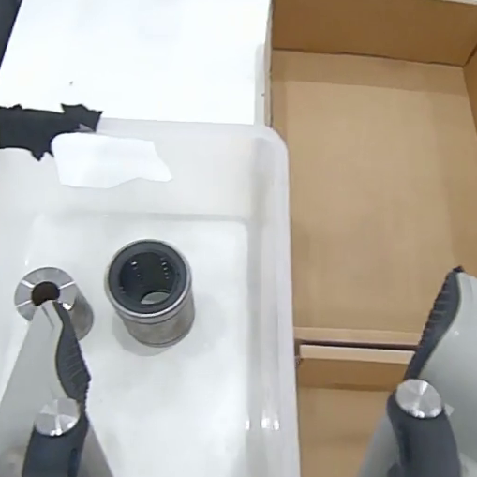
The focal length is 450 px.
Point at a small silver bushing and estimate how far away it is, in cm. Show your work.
Location: (154, 322)
Edge pixels: (108, 298), (191, 289)
Span in pixels = √((191 − 108)² + (298 − 289)²) = 83 px
True span ≈ 4.8 cm
Depth = focal length × true span ÷ span in pixels = 450 × 4.8 ÷ 83 = 26.0 cm
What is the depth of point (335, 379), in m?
0.299
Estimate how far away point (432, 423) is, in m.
0.085
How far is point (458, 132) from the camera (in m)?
0.418
